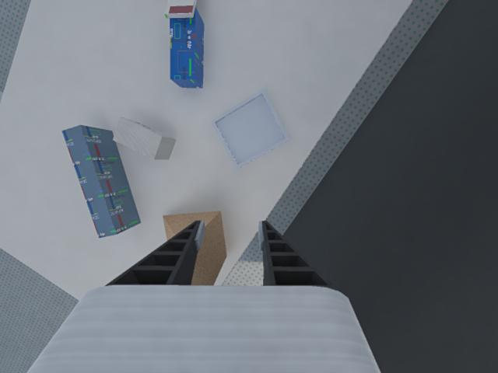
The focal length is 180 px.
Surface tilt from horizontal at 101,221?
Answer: About 0°.
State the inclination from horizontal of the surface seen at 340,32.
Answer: About 0°.
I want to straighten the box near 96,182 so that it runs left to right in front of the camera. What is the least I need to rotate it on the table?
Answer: About 76°.
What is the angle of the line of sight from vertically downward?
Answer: About 11°.
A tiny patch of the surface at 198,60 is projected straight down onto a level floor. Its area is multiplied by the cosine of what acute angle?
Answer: About 88°.
